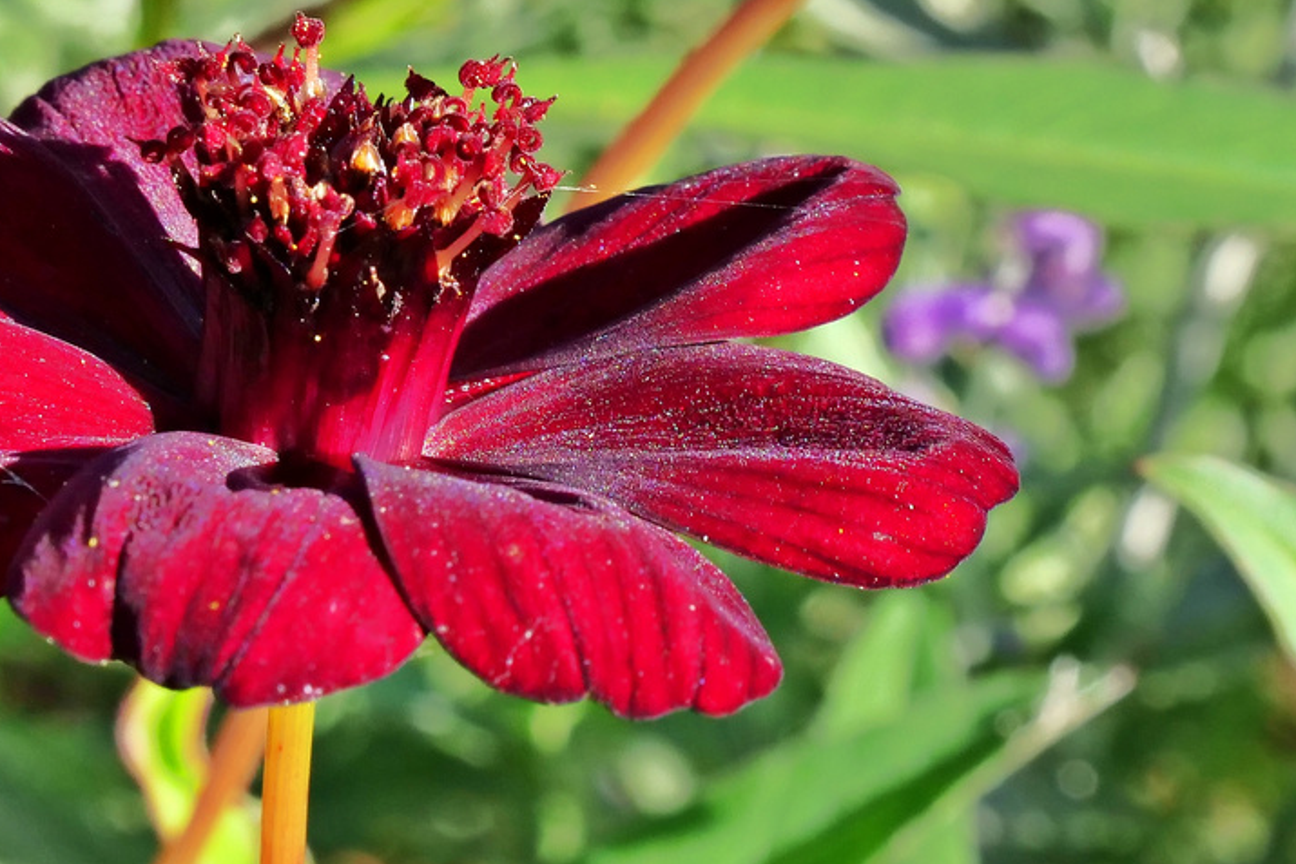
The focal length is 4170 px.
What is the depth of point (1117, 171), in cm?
15.3
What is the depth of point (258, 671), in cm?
10.5
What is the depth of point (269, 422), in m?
0.12
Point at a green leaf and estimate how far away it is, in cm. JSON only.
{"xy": [1142, 149], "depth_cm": 15.4}
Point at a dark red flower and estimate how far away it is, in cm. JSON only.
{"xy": [292, 375], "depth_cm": 12.4}
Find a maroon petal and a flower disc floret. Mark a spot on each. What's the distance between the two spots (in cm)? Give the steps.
Maroon petal: pixel (751, 457), depth ≈ 11.9 cm
Flower disc floret: pixel (352, 169), depth ≈ 12.4 cm
Offset across the image ≈ 1.4 cm
Depth offset = 12.4 - 11.9 = 0.5 cm
Total distance = √(offset across the image² + depth offset²) = √(1.4² + 0.5²) = 1.5 cm
